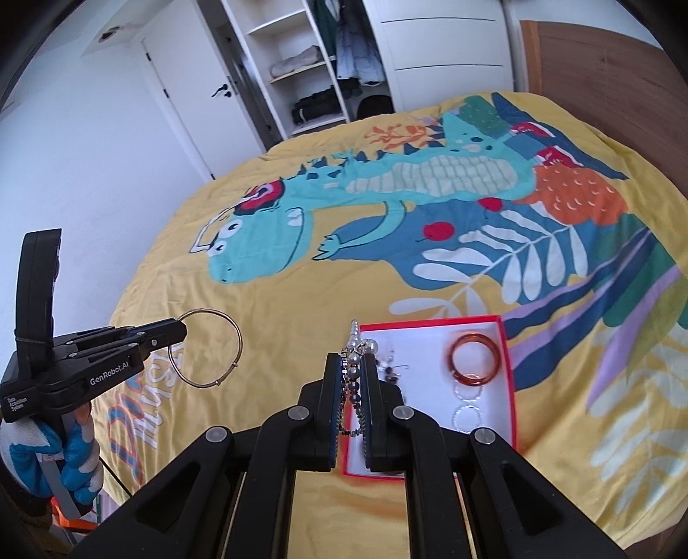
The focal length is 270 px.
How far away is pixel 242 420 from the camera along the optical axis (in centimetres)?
36.9

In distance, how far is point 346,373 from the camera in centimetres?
11.2

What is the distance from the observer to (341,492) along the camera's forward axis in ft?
0.875

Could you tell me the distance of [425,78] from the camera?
40.07 inches

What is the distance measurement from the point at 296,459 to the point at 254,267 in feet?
1.852

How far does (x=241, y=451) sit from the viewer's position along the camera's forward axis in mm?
63

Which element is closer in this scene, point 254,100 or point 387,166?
point 387,166

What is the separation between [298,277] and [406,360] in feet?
0.886

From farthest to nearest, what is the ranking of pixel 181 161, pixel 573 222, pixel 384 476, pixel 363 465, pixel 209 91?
pixel 181 161, pixel 209 91, pixel 573 222, pixel 363 465, pixel 384 476

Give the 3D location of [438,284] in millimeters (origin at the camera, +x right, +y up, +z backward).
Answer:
(143, 15, -413)

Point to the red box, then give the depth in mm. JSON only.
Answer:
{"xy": [508, 366], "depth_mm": 280}

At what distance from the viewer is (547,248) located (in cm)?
37.2

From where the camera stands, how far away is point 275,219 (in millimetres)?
681

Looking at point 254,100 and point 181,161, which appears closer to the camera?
point 254,100

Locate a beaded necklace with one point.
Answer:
[354,361]

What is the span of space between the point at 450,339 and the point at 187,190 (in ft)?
8.083

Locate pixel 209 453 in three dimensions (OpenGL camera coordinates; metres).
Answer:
(-0.039, -0.044, -0.056)

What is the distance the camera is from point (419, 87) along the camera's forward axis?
1.068 m

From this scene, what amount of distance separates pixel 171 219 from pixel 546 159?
5.124 feet
